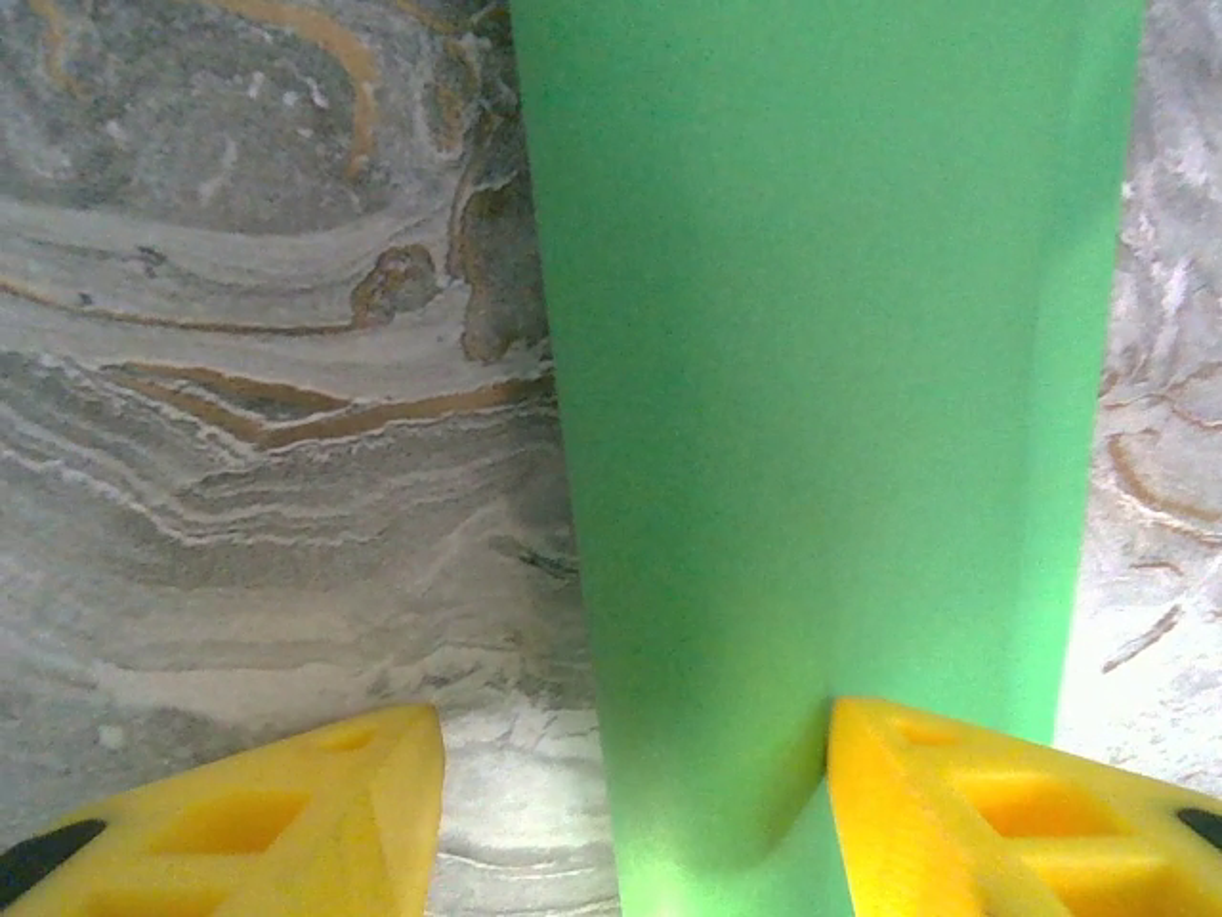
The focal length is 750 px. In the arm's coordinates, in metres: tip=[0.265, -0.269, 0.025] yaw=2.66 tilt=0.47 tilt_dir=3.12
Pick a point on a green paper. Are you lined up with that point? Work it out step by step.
Green paper: pixel (829, 218)
Going straight down, the gripper lands at: (602, 703)
Gap right in the image ≈ 0.029 m
Gap up in the image ≈ 0.063 m
Image right, in the arm's axes = (cos(yaw), sin(yaw)) = (cos(2.66), sin(2.66)) = (-0.886, 0.463)
Image up, in the arm's axes = (-sin(yaw), cos(yaw)) = (-0.463, -0.886)
Move = gap right · image right + gap up · image up = 0.029 · (-0.886, 0.463) + 0.063 · (-0.463, -0.886) = (-0.055, -0.042) m
Goal = tip + move = (0.265, -0.269) + (-0.055, -0.042) = (0.210, -0.311) m
Length of the move = √((-0.055)² + (-0.042)²) = 0.069 m
Lined up (within 0.02 m)? 0.069 ≥ 0.02, so no
